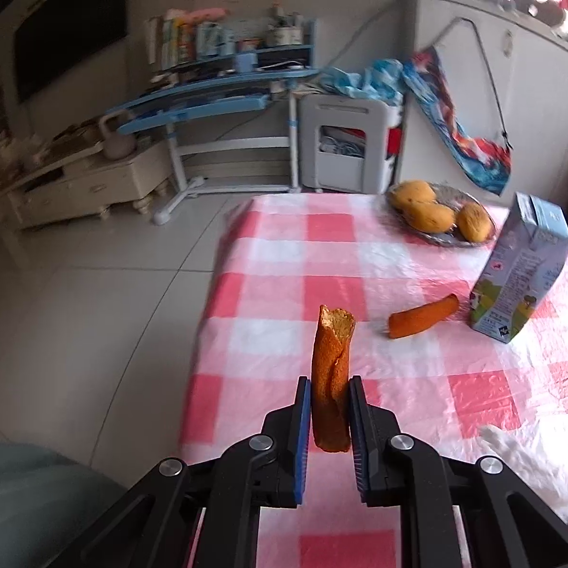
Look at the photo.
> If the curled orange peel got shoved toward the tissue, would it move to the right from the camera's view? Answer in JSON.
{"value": "yes"}
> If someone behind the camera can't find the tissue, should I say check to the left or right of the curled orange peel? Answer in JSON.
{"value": "right"}
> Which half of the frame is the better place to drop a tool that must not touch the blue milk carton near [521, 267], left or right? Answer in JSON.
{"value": "left"}
